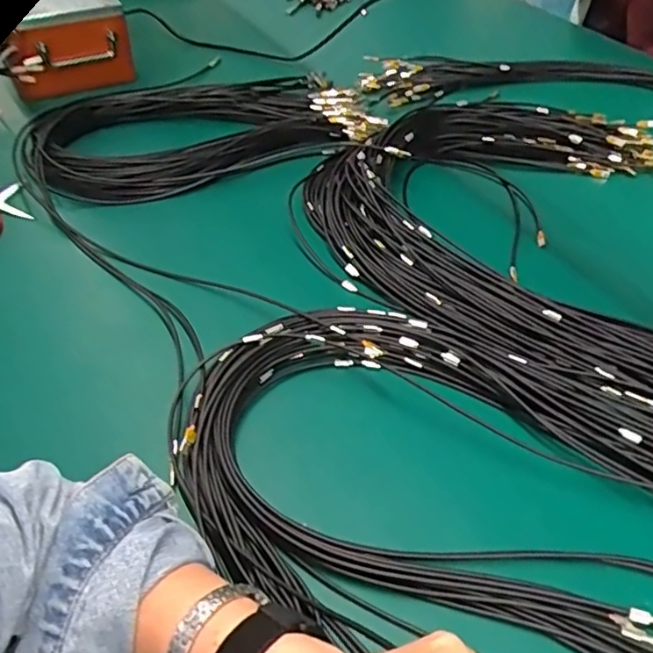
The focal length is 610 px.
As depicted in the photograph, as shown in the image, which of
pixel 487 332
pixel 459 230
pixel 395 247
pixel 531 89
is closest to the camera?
pixel 487 332

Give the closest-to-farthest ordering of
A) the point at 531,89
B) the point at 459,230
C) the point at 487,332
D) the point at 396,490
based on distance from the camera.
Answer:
the point at 396,490, the point at 487,332, the point at 459,230, the point at 531,89

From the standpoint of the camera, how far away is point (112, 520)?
34.0 cm

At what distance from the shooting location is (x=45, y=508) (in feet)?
1.128

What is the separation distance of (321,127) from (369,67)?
0.933 feet

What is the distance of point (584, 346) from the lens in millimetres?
556

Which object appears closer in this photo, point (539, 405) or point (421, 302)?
point (539, 405)

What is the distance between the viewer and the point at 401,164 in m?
0.794

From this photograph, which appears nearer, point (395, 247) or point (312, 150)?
point (395, 247)

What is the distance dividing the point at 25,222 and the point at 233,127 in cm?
31.6

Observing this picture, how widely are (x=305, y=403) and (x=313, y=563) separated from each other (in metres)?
0.150

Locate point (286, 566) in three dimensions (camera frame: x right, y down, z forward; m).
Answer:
(-0.028, 0.166, 0.421)

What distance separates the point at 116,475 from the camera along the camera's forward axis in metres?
0.373

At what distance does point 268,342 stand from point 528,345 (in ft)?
0.798

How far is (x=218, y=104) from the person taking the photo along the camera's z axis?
0.880 meters

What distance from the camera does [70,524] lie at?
0.335 meters

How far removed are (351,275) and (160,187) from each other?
285 millimetres

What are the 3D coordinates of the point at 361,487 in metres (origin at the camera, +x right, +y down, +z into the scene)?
(0.029, 0.137, 0.516)

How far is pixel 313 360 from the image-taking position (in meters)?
0.556

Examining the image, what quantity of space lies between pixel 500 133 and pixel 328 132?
24.4cm

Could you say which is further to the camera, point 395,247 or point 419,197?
point 419,197

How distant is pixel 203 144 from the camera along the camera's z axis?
0.827 m

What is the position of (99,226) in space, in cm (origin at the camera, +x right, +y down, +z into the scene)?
(-28.7, -12.7, 76.8)
